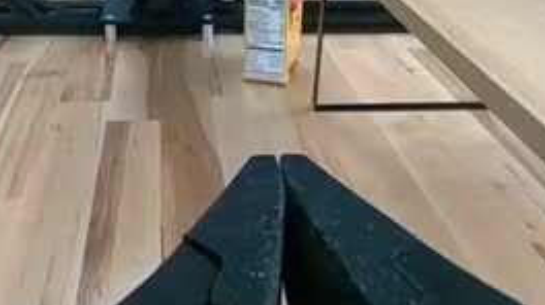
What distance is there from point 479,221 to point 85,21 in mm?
488

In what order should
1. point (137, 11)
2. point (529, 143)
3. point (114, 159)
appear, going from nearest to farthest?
point (529, 143) < point (114, 159) < point (137, 11)

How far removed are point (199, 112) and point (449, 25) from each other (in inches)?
11.49

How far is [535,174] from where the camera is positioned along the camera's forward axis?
1.696ft

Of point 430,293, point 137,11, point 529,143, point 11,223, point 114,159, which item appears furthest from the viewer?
point 137,11

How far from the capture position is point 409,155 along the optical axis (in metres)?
0.529

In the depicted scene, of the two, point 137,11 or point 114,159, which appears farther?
point 137,11

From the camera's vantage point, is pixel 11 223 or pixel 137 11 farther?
pixel 137 11

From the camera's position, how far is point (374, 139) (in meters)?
0.551

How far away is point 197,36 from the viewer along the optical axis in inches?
29.62

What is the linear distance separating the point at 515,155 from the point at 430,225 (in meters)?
0.136

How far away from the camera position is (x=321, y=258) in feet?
0.256

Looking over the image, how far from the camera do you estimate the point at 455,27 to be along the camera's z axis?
12.67 inches

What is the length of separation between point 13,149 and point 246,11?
23.7cm

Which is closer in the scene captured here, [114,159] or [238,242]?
[238,242]

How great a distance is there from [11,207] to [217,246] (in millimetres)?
393

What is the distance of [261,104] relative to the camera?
59.5cm

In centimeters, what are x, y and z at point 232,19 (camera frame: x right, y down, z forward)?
(-4.8, -15.6, 76.8)

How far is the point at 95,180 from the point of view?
465mm

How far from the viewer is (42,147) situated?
19.76 inches

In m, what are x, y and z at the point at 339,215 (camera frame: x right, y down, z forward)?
(0.008, 0.007, 0.083)

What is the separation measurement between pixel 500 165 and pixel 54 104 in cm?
36.8

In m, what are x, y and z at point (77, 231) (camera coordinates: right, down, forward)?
(-0.120, 0.048, 0.410)
